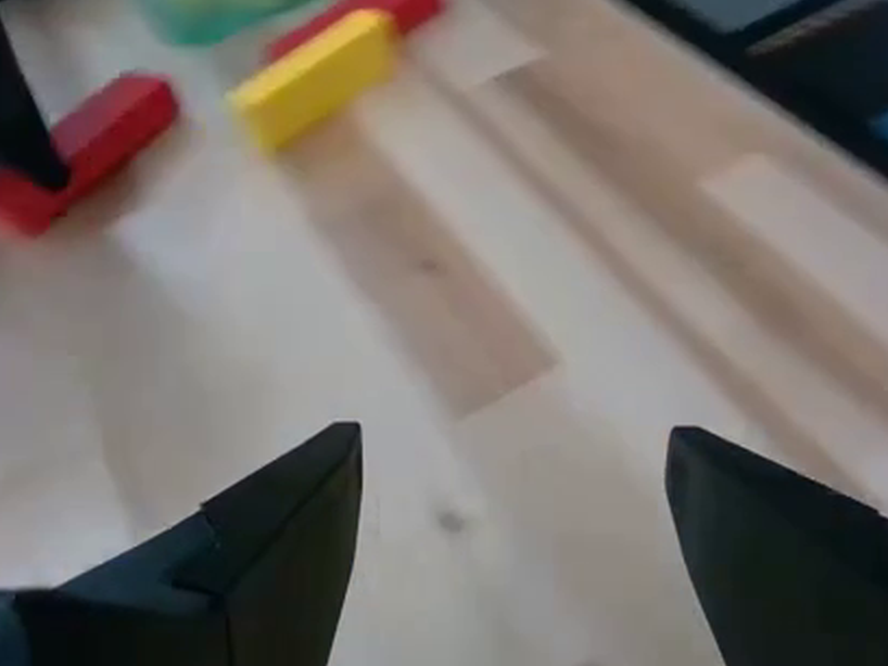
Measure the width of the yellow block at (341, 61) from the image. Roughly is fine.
3 cm

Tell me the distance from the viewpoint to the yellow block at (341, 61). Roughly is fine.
30 cm

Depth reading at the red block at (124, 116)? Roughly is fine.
29 cm

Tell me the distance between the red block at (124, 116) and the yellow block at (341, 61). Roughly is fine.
9 cm

